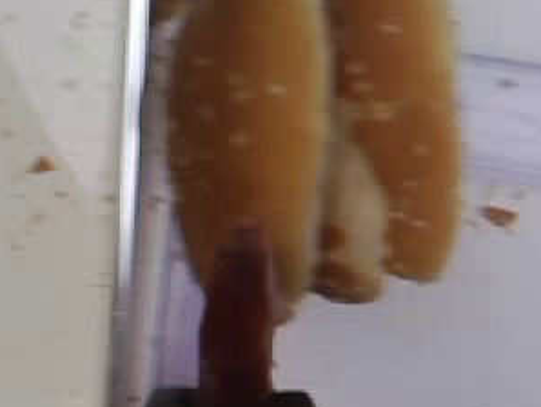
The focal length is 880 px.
Say how far the spot at (57, 86) is from the spot at (189, 289). In mm, please.
approx. 75 mm
Range to the spot at (189, 289) (mm)?
approx. 278 mm
For this photo, is the spot at (367, 68) or the spot at (62, 255) closer to the camera?
the spot at (367, 68)
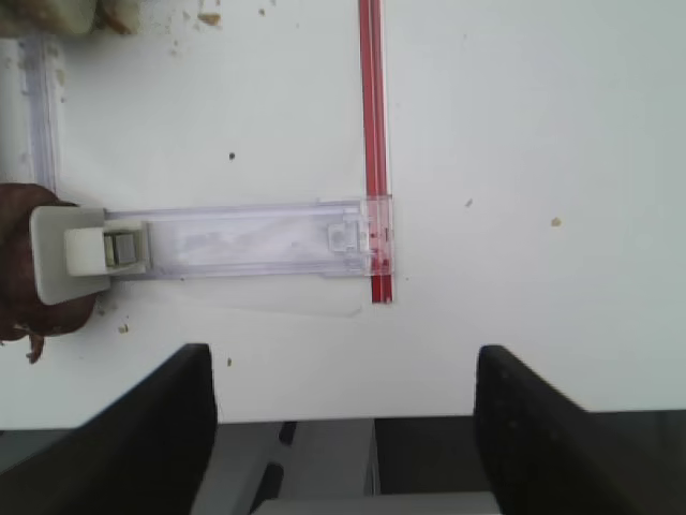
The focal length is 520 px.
Say how far the spot at (95, 218) is from the spot at (223, 342). In mm, please.
approx. 84 mm
Range to the spot at (159, 24) (mm)?
approx. 253 mm
For this photo, is the spot at (379, 133) or the spot at (90, 461) closer to the camera?
the spot at (90, 461)
